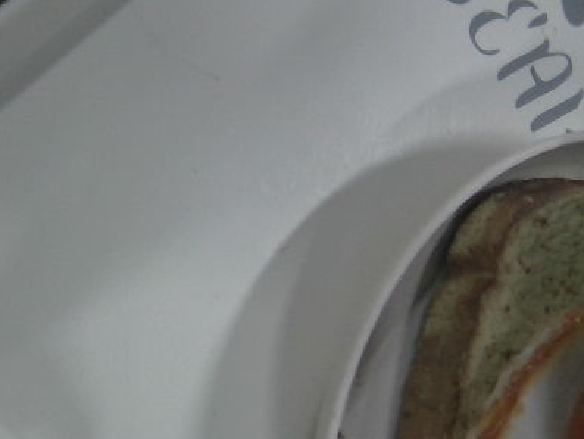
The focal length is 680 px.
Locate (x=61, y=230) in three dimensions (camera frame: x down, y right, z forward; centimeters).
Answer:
(0.3, -5.4, 15.6)

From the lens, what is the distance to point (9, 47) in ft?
0.478

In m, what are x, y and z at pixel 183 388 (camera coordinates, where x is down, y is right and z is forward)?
(0.043, -0.028, 0.173)

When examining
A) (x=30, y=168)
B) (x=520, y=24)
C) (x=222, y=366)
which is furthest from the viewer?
(x=520, y=24)

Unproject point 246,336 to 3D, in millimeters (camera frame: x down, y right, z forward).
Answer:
(31, -12, 180)

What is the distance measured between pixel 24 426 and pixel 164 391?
34 mm

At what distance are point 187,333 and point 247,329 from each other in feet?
0.055

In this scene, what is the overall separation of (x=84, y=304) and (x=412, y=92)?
0.363ft

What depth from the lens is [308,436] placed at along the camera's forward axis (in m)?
0.191

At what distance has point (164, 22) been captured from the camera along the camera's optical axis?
16.6 cm

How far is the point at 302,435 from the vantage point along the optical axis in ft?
0.622

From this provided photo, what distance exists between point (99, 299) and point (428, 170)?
10.3 centimetres

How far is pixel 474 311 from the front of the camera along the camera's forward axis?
0.178 m

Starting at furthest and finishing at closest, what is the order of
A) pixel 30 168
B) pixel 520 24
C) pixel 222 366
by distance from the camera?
1. pixel 520 24
2. pixel 222 366
3. pixel 30 168

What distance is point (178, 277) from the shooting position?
17.1 cm

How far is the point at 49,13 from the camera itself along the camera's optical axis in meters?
0.150

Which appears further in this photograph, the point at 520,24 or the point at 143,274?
the point at 520,24

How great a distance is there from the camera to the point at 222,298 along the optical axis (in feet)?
0.580

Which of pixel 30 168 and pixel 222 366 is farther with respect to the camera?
pixel 222 366

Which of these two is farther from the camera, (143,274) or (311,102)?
(311,102)

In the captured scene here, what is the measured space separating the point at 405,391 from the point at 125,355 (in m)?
0.076

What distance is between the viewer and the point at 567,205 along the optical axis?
180 mm

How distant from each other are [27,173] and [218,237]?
0.050 m
